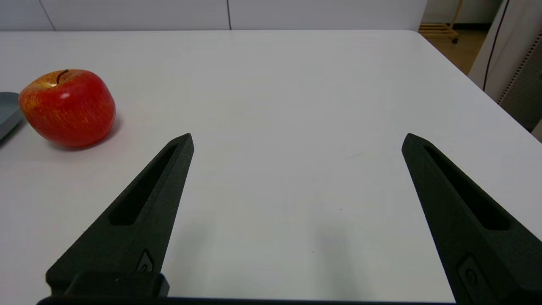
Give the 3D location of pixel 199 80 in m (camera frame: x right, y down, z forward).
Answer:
(-0.104, -0.104, 0.394)

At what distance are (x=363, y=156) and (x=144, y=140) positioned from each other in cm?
22.4

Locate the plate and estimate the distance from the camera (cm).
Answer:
(7,113), 31.1 cm

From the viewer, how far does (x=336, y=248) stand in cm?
18.6

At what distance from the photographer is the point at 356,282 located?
0.551 feet

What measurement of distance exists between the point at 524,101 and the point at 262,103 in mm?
861

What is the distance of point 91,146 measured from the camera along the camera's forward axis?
0.284 m

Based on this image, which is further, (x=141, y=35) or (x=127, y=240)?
(x=141, y=35)

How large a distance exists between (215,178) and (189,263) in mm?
79

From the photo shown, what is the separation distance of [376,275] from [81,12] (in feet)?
2.421

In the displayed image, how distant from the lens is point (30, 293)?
170 millimetres

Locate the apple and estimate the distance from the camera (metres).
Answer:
[68,108], 0.252 metres

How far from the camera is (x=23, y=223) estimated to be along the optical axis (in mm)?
211

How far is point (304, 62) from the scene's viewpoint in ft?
1.419

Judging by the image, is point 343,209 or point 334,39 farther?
point 334,39

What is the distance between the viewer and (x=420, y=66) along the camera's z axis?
1.337 feet

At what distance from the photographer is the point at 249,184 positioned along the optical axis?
234 millimetres

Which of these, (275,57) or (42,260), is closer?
(42,260)

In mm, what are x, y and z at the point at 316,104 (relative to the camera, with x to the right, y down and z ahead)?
(54, -58, 332)
